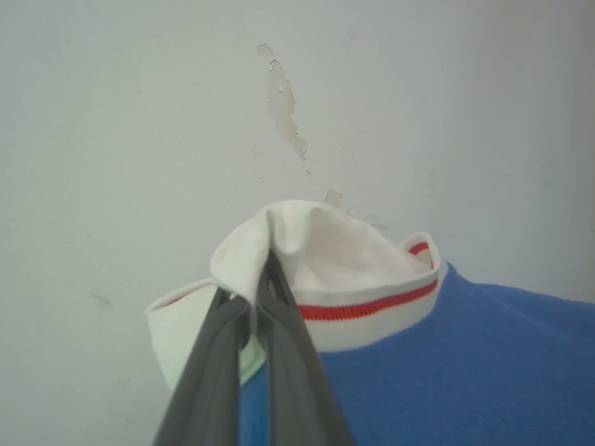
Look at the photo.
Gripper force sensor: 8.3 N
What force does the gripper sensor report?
8.3 N
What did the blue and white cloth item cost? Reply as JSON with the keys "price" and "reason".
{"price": null, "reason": "can't tell the price from a photo"}
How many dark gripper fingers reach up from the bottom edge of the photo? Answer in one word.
Two
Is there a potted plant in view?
No, there isn't one.
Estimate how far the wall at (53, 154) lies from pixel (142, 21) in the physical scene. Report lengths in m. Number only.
0.140
